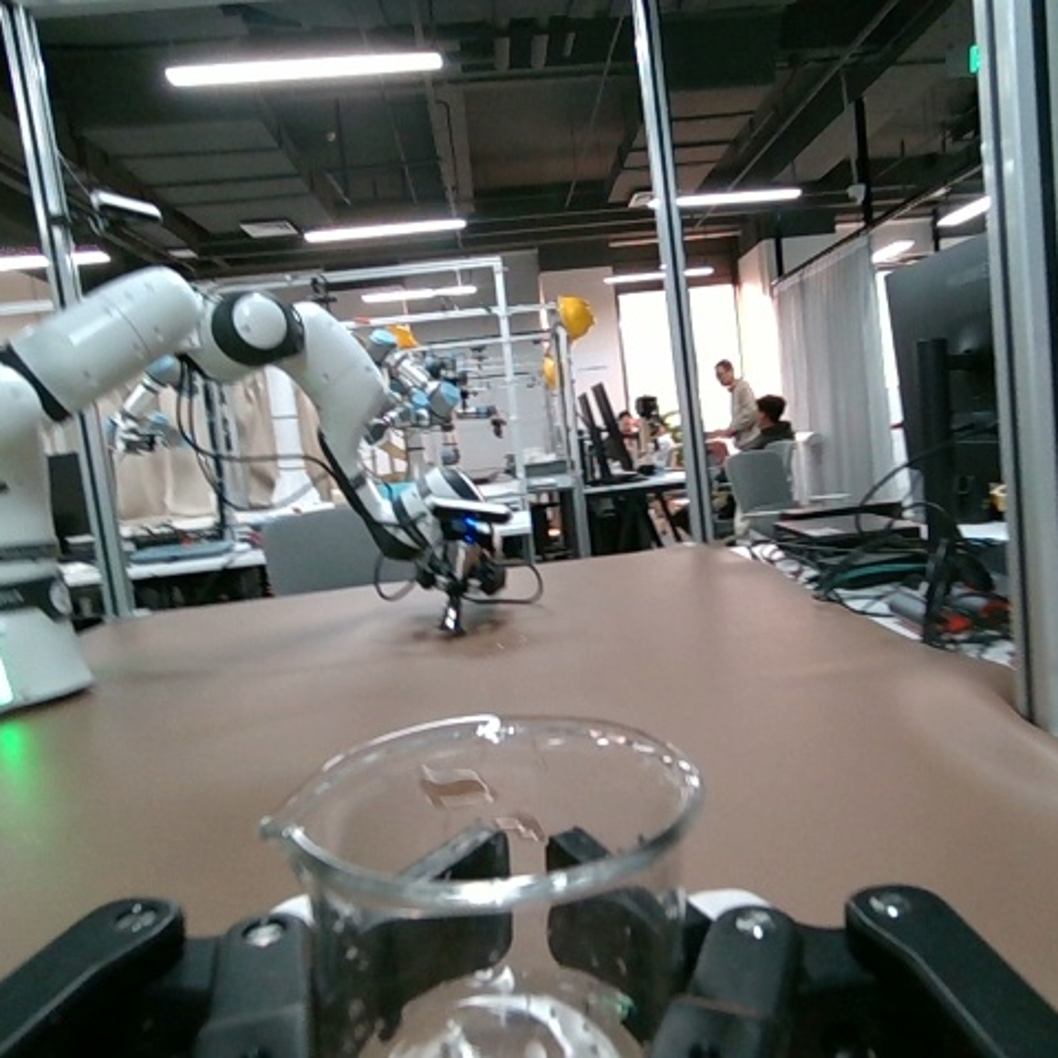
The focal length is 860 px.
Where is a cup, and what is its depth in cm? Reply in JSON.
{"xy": [483, 860], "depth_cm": 13.2}
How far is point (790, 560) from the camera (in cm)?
143.4
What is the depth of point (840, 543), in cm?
136.3
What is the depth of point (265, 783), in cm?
67.7
